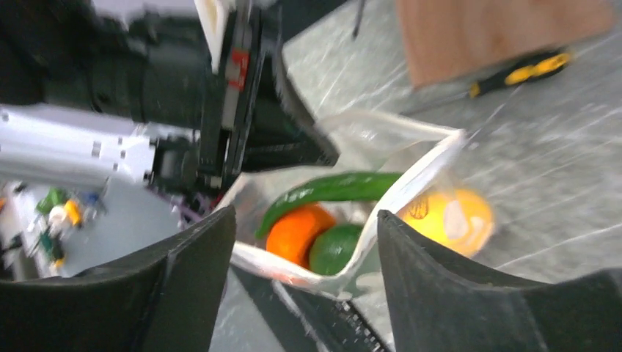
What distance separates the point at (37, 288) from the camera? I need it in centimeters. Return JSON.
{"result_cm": 4.4}
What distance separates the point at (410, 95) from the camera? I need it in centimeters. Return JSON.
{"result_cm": 44.7}
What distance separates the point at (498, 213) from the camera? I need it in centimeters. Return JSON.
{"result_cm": 36.8}
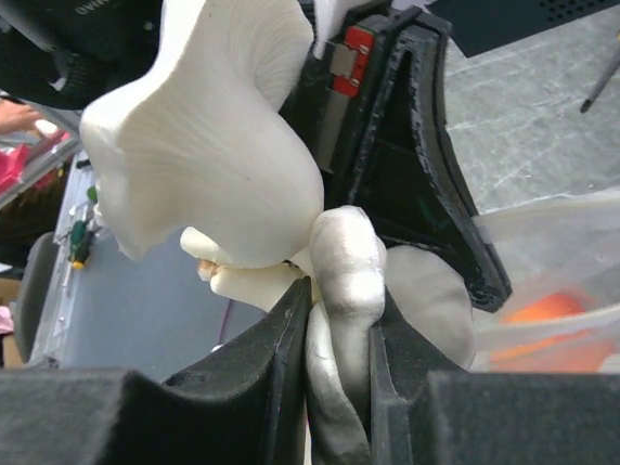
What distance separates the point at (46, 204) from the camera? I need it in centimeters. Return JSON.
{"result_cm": 160.2}
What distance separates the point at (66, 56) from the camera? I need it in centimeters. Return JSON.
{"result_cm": 16.6}
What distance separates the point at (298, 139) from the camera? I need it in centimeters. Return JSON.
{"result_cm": 13.5}
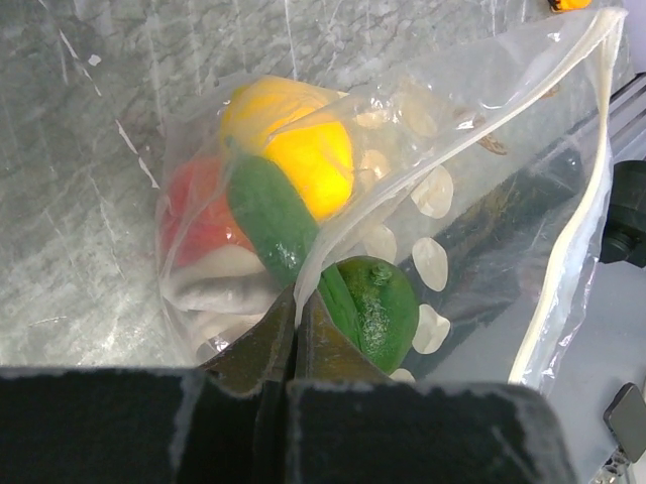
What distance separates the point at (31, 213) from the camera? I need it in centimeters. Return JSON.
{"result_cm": 26.6}
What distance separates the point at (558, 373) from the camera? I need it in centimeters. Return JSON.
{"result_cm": 56.9}
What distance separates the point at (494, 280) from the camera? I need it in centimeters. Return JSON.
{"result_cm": 47.3}
